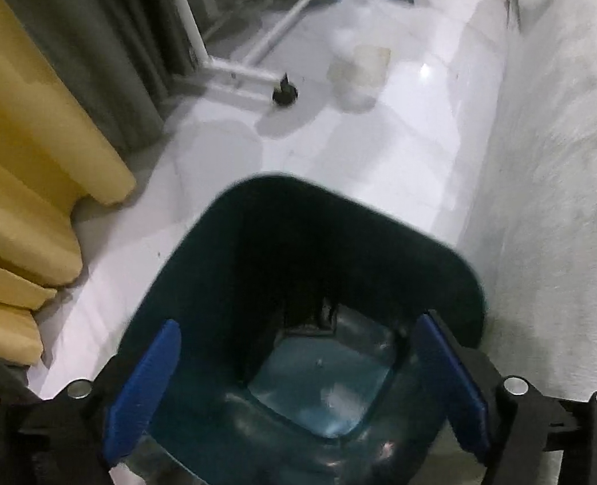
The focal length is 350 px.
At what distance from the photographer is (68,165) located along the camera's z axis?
48.4 cm

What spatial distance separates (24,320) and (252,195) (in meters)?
0.56

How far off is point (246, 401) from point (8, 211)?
0.46 m

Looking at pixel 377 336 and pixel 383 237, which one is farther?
pixel 377 336

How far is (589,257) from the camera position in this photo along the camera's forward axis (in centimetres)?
11.7

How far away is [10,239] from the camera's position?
0.41 m

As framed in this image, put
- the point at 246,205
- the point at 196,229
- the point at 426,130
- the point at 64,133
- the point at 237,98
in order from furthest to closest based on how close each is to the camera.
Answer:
the point at 237,98 → the point at 426,130 → the point at 64,133 → the point at 246,205 → the point at 196,229

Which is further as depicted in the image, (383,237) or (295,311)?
(295,311)

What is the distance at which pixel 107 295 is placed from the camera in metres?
0.56

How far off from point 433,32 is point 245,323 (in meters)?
0.80

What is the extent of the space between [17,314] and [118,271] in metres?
0.23

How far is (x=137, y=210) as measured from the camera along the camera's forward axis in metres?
0.62

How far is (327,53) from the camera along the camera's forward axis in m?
0.72

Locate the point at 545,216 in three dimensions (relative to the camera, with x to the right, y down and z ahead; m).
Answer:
(0.144, -0.013, 0.168)

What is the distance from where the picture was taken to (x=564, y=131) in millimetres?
178

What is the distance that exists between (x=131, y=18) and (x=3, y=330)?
625 mm

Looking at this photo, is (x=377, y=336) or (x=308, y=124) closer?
(x=377, y=336)

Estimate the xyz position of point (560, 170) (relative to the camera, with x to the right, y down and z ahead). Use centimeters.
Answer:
(16.0, -4.1, 16.8)

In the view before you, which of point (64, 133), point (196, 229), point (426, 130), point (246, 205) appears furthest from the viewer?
point (426, 130)

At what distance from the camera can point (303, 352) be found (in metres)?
0.48

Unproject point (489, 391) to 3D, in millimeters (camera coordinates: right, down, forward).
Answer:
(46, 36, 70)

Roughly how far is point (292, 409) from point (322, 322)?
0.432 ft

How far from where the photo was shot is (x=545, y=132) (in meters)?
0.21
